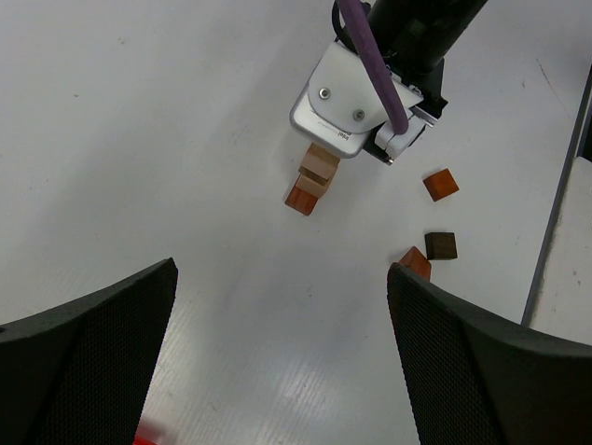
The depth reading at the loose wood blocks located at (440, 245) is 0.406 metres.
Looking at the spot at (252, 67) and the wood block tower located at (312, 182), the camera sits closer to the wood block tower located at (312, 182).
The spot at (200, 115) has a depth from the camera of 0.402 metres.
